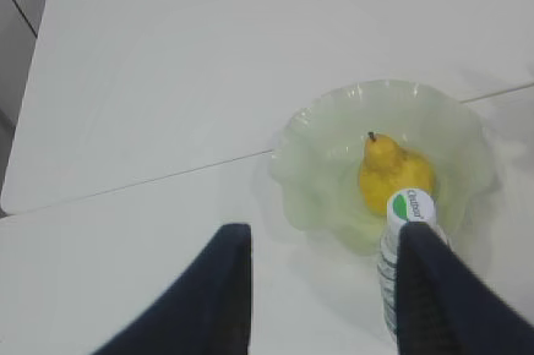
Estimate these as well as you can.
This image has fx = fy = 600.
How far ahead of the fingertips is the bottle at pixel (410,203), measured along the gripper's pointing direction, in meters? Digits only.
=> 0.244
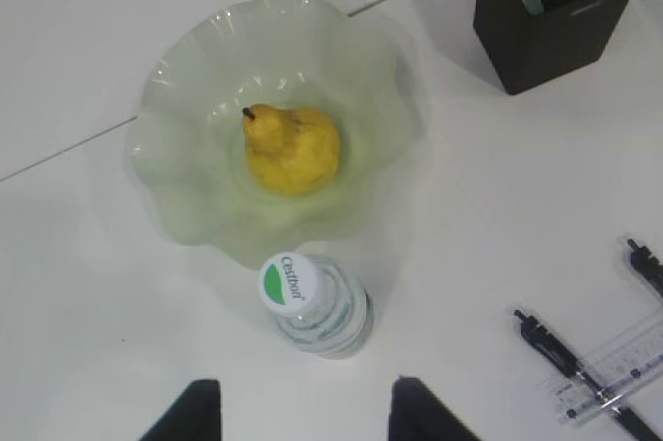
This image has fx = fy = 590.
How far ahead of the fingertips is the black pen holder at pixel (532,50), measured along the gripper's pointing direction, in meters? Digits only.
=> 0.326
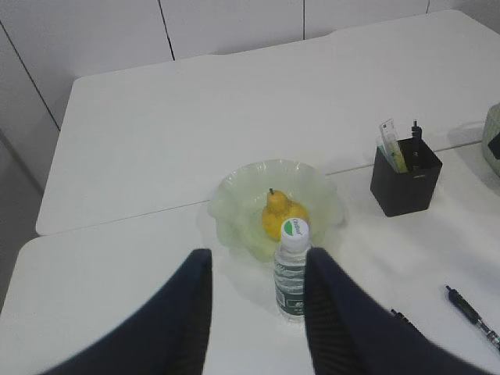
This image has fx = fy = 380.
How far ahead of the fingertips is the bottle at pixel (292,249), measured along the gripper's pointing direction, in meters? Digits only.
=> 0.270
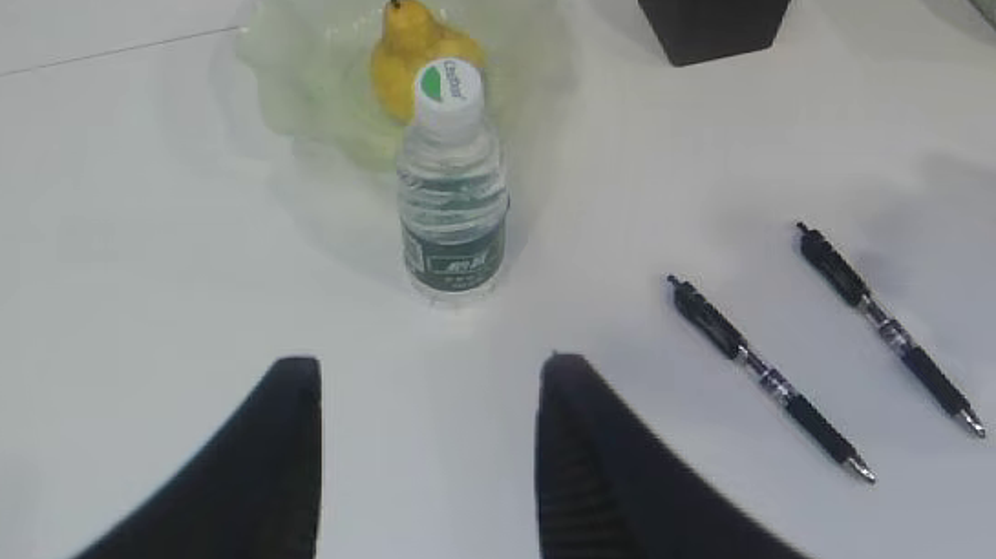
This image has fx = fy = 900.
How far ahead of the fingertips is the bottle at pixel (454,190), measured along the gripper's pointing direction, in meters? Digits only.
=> 0.303
